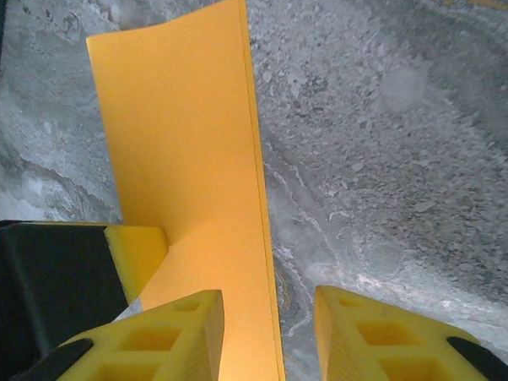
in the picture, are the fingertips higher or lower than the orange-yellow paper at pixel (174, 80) Lower
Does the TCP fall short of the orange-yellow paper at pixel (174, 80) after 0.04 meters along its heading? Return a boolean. True
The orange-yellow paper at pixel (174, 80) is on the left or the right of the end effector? left
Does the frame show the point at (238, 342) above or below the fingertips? Below
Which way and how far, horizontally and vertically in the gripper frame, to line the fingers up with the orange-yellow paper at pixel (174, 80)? Left by 0.042 meters; up by 0.049 meters
